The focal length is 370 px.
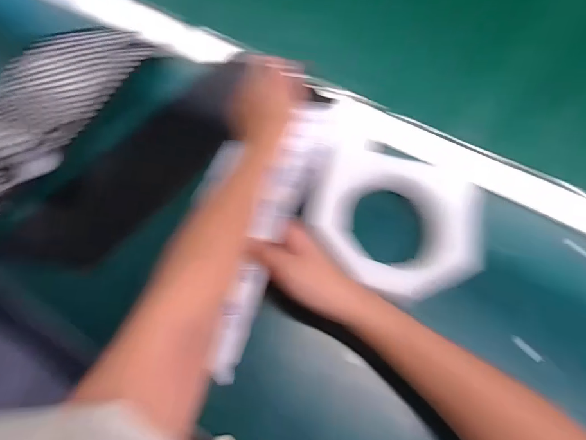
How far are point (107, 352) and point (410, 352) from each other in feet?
0.741

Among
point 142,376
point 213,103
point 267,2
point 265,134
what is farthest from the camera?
point 267,2

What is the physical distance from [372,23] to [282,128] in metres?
0.638

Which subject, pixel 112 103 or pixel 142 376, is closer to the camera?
pixel 142 376

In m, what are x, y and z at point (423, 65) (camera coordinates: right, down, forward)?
(0.301, -0.362, 0.870)

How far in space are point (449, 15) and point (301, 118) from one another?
60.5 centimetres

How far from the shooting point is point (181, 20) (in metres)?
0.823

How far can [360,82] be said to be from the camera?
94.2 centimetres

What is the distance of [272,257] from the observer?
0.320 meters

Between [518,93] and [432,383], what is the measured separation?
750mm

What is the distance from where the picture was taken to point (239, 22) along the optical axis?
0.880 m

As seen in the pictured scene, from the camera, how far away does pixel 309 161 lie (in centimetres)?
39.0

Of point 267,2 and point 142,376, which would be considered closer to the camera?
point 142,376

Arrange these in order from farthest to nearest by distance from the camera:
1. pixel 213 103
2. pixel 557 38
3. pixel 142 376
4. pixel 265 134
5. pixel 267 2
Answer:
pixel 267 2, pixel 557 38, pixel 213 103, pixel 265 134, pixel 142 376

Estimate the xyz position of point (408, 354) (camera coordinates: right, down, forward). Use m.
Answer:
(0.090, 0.106, 0.310)

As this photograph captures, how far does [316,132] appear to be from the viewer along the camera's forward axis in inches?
16.22

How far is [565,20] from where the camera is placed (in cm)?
74.0

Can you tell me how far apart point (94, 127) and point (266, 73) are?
0.213 metres

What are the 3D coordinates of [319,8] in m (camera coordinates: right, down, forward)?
(0.064, -0.523, 0.884)

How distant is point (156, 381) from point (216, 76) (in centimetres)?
37.0

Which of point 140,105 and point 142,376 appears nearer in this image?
point 142,376

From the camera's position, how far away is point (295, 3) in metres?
0.880

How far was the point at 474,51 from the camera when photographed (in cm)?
80.4
